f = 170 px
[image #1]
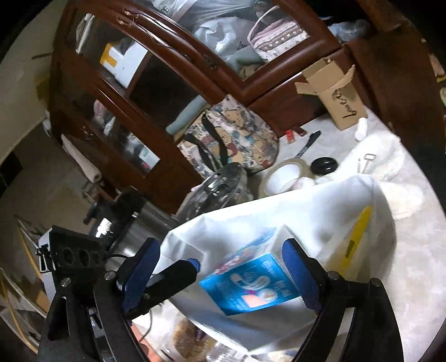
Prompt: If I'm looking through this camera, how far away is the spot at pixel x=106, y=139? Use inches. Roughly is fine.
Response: 34

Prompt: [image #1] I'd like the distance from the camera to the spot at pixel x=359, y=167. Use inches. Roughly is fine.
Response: 8

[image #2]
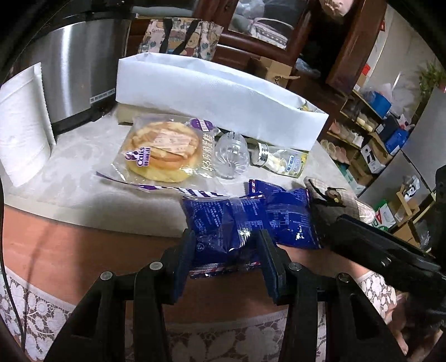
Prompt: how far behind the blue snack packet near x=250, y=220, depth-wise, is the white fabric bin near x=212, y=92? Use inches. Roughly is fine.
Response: 2

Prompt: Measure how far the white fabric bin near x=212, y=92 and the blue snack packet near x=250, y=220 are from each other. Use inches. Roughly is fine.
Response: 6

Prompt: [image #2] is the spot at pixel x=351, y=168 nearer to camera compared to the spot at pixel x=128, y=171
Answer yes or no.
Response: No

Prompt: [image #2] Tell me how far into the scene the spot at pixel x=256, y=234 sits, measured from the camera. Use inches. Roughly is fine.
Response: 5

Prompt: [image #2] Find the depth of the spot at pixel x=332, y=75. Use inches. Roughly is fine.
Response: 17

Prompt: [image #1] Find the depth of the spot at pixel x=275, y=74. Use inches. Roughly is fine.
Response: 15

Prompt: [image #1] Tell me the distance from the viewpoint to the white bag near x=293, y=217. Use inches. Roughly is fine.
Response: 7

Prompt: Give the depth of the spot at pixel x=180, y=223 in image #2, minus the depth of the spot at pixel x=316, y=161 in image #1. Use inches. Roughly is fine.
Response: -5

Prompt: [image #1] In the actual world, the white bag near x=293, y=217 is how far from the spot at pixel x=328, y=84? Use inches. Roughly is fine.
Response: 11

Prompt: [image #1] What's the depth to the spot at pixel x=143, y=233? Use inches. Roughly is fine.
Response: 14

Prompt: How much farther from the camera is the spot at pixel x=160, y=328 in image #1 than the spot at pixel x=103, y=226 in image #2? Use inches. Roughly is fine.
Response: 7

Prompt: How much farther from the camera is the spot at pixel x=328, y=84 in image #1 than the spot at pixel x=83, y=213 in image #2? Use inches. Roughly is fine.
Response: 5

